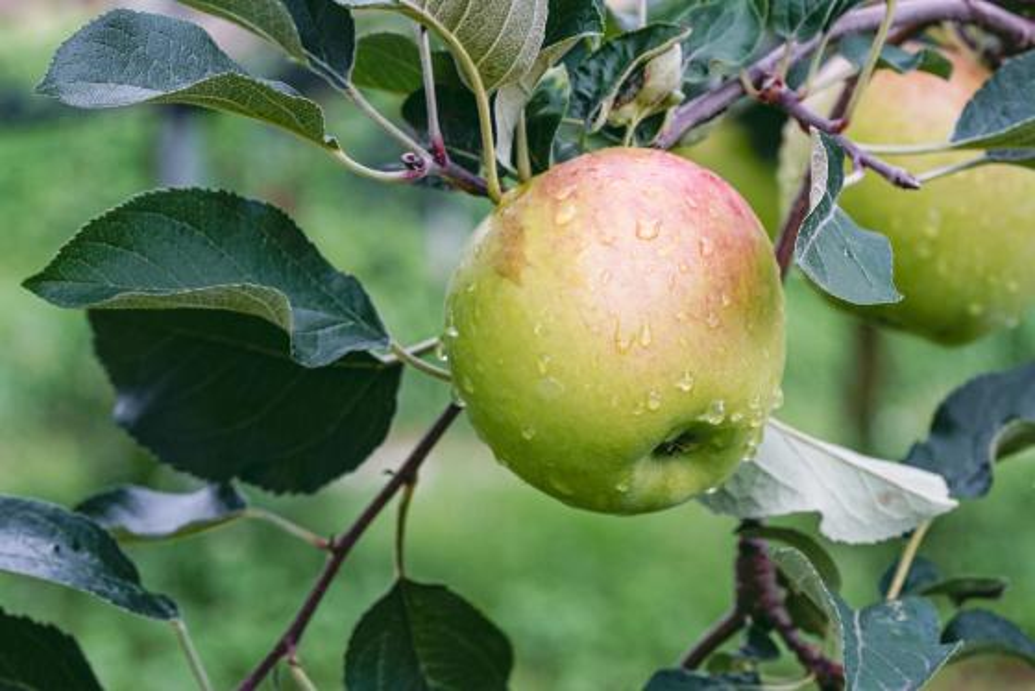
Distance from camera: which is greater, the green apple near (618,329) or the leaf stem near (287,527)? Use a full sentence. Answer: Seen from the camera, of the green apple near (618,329) and the leaf stem near (287,527) the further one is the leaf stem.
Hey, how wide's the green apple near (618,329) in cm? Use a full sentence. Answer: A grasp on the green apple near (618,329) requires a jaw opening of about 7.1 centimeters.
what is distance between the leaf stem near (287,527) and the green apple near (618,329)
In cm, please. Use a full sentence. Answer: The distance of the leaf stem near (287,527) from the green apple near (618,329) is about 17.2 centimeters.
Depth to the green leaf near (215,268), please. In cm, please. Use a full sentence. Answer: The distance from the camera to the green leaf near (215,268) is 49.1 centimeters.
